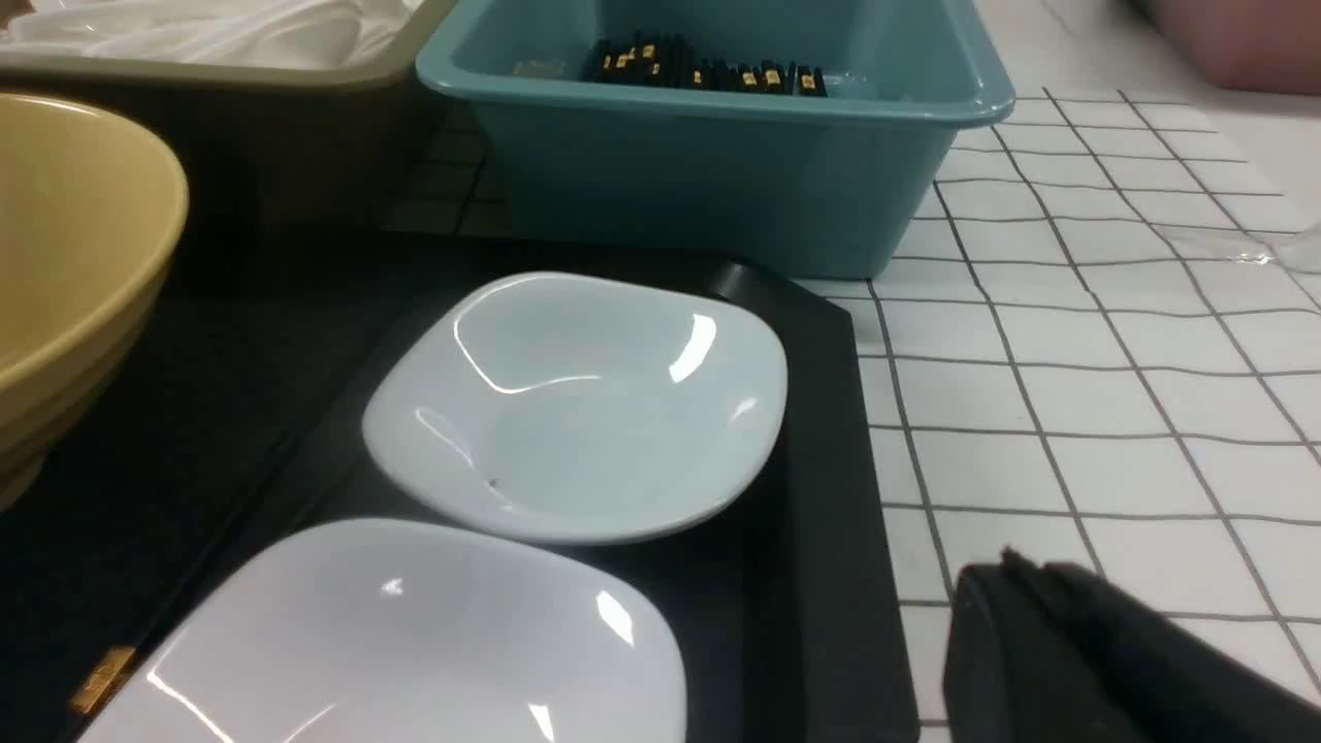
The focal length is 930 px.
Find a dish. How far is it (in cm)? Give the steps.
Position in the image: (396, 631)
Endpoints: (174, 631), (670, 631)
Span in pixels = 670 - 174 = 496 px
Real span: about 11.9 cm
Distance from the camera = focal length * real span / span in pixels = 930 * 11.9 / 496 = 22.3 cm
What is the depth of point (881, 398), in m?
0.354
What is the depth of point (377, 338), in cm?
37.3
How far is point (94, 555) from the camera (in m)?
0.283
